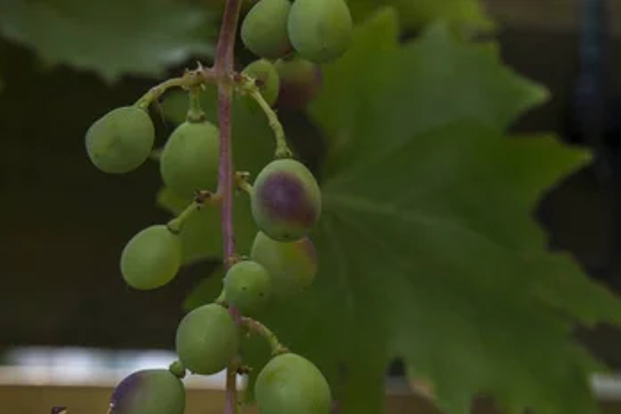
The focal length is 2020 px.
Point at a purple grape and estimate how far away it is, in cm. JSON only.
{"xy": [286, 200], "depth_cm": 30.8}
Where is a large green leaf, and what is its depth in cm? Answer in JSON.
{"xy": [443, 243], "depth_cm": 46.2}
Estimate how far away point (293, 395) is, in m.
0.31
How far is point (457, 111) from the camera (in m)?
0.50
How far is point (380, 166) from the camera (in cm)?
48.0
